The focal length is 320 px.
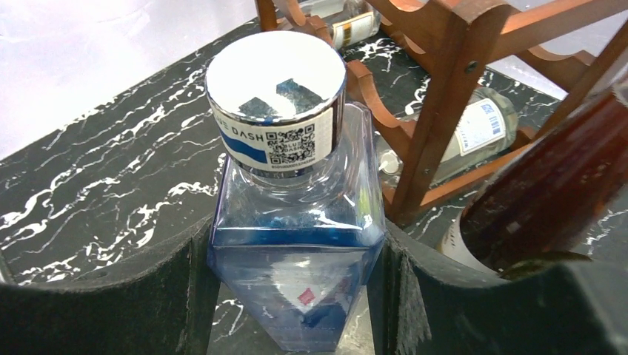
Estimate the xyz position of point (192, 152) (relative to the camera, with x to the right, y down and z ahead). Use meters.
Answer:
(-0.177, -0.041, 0.467)

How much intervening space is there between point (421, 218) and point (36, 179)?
0.536m

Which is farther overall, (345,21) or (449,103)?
(345,21)

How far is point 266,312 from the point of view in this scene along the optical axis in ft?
0.470

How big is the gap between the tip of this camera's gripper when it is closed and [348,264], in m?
0.052

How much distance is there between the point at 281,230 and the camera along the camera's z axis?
0.295ft

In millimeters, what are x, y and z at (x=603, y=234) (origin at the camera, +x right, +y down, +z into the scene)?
(336, 62, 370)

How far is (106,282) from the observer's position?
0.065 m

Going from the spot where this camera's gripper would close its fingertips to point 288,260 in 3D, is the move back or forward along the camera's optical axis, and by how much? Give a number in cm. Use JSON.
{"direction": "back", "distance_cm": 5.2}

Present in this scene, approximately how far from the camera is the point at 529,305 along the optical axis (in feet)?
0.143

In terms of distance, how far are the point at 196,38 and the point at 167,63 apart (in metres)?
0.076

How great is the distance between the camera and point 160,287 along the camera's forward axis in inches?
3.06

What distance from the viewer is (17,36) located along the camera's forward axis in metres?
0.444

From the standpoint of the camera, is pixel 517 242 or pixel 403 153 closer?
pixel 517 242

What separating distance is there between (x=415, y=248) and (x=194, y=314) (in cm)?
7.2

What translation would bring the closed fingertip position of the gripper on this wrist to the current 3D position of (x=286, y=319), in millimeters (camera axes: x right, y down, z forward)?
(-6, 51, 8)

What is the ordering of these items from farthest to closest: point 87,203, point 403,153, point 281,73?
point 87,203
point 403,153
point 281,73

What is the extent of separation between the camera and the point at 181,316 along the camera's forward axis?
9.0 centimetres

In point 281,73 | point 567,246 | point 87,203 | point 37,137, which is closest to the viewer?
point 281,73

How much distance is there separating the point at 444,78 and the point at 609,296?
0.183 meters

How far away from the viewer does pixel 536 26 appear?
7.52 inches

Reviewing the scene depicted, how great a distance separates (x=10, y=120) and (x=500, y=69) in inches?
31.09

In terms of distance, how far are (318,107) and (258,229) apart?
0.039 meters

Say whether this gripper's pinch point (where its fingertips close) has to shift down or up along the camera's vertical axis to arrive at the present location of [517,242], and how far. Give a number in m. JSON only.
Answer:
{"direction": "down", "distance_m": 0.026}

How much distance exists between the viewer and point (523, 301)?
0.144 ft

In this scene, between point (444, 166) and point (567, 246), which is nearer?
point (567, 246)

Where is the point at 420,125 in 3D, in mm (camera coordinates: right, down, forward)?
(77, -41, 234)
